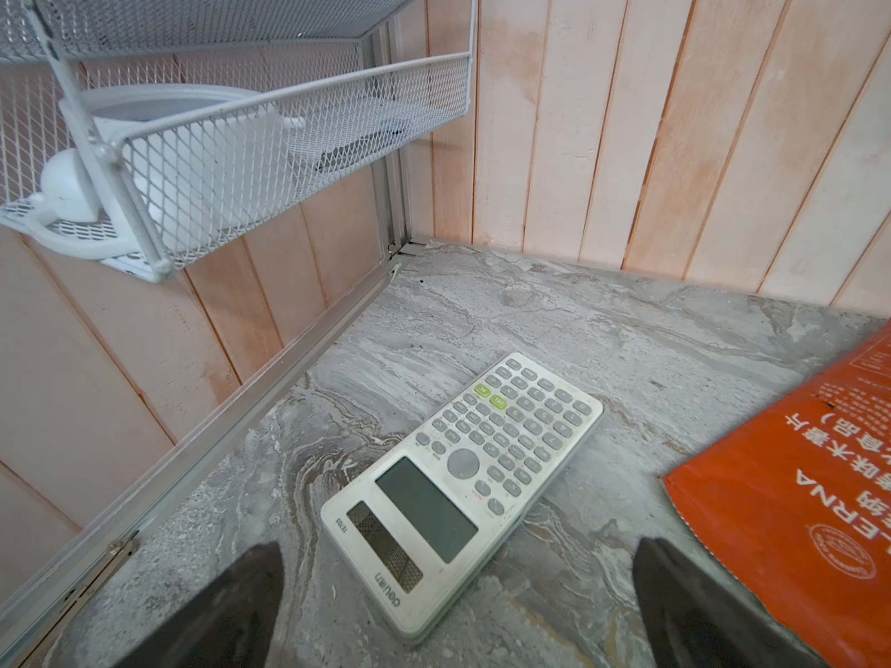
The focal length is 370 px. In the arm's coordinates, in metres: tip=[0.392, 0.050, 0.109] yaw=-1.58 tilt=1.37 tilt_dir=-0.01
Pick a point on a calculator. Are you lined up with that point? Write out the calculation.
Calculator: at (425, 516)
Where the gripper would land if it went straight down: (462, 664)
Error right in the picture ~ -0.018 m
Error up in the picture ~ 0.053 m
Picture right, in the arm's axes = (cos(yaw), sin(yaw)) = (cos(-1.58), sin(-1.58)) = (-0.009, -1.000)
Picture up, in the arm's axes = (-sin(yaw), cos(yaw)) = (1.000, -0.009)
Move = error right * picture right + error up * picture up = -0.018 * (-0.009, -1.000) + 0.053 * (1.000, -0.009) = (0.053, 0.018) m
Goal = tip + move = (0.392, 0.050) + (0.053, 0.018) = (0.445, 0.068) m
Length of the move = sqrt(0.053**2 + 0.018**2) = 0.056 m
Lined up (within 0.02 m)? 0.056 >= 0.02, so no
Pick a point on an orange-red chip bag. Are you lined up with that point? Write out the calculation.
Orange-red chip bag: at (844, 499)
Where the gripper would land if it went straight down: (462, 664)
Error right in the picture ~ 0.204 m
Error up in the picture ~ 0.063 m
Picture right, in the arm's axes = (cos(yaw), sin(yaw)) = (cos(-1.58), sin(-1.58)) = (-0.009, -1.000)
Picture up, in the arm's axes = (-sin(yaw), cos(yaw)) = (1.000, -0.009)
Move = error right * picture right + error up * picture up = 0.204 * (-0.009, -1.000) + 0.063 * (1.000, -0.009) = (0.061, -0.205) m
Goal = tip + move = (0.392, 0.050) + (0.061, -0.205) = (0.453, -0.155) m
Length of the move = sqrt(0.061**2 + (-0.205)**2) = 0.214 m
Lined up (within 0.02 m)? 0.214 >= 0.02, so no
